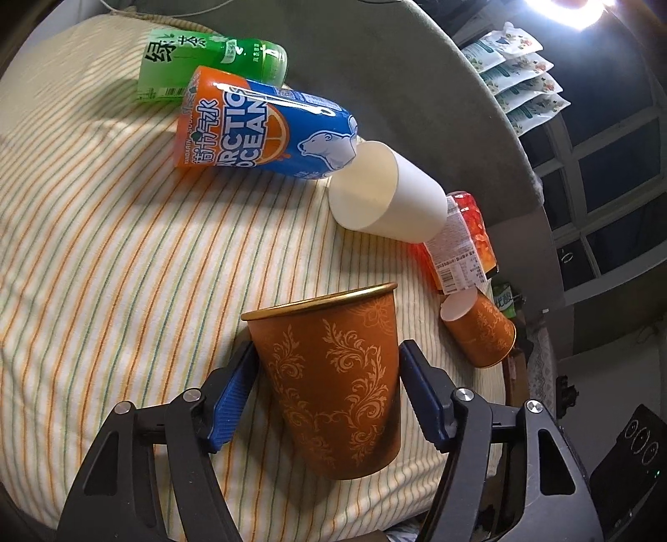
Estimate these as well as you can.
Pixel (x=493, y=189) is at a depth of 0.403 meters.
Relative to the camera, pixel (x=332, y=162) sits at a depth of 0.167 meters.
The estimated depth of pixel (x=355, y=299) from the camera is 0.086 meters.
